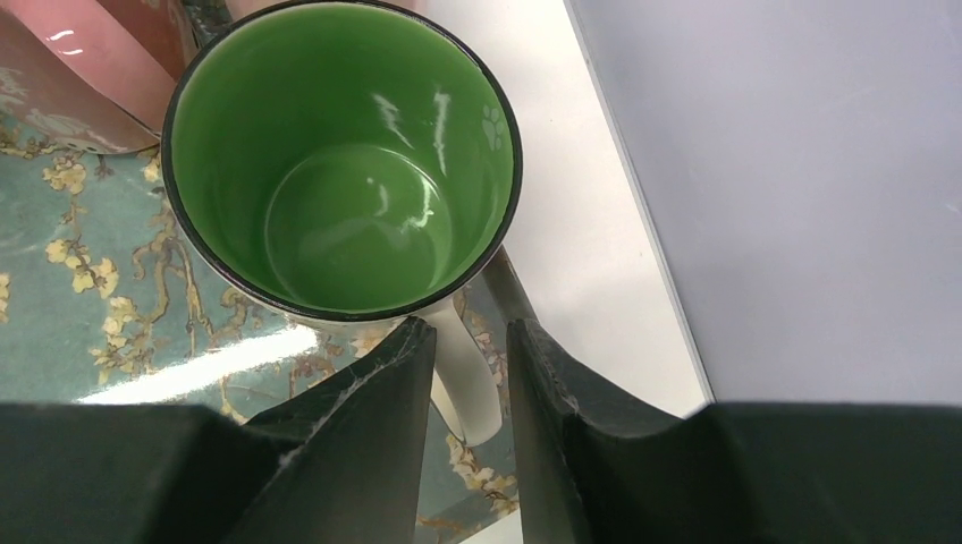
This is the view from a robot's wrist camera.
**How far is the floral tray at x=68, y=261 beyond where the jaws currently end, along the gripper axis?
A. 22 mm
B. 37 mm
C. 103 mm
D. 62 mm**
D.

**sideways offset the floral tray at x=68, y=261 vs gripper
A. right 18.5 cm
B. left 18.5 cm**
B.

